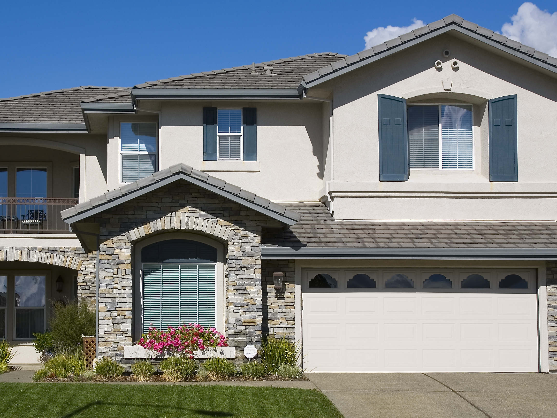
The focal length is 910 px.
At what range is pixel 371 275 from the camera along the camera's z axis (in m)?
19.7

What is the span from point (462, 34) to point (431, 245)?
514 centimetres

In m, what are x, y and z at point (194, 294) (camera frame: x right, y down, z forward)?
(-1.75, 1.79, 18.86)

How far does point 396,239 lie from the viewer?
19567 mm

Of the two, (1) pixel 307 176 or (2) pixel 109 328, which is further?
(1) pixel 307 176

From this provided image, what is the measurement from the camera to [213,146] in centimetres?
2201

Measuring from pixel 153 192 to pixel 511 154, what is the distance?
8.35 metres

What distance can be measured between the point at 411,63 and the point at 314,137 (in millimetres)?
2856

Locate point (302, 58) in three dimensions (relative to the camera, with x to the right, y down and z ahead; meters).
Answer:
(0.62, -4.04, 24.65)

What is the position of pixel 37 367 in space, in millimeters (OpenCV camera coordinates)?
(-6386, 4206, 23510)

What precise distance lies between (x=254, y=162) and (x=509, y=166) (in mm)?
5879

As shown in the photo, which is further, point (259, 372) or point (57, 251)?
point (57, 251)

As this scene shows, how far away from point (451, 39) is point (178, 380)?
10.2 metres

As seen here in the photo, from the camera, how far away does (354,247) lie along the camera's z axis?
1904 centimetres

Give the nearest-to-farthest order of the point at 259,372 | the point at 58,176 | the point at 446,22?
the point at 259,372 → the point at 446,22 → the point at 58,176

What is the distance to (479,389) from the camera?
17.0m

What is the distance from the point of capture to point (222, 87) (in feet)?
71.6

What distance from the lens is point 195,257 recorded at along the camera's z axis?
1897cm

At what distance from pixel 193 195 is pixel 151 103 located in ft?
13.4

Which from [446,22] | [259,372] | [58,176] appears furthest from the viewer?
[58,176]

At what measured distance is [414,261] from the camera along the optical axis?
19552mm

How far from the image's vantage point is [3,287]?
25530 mm
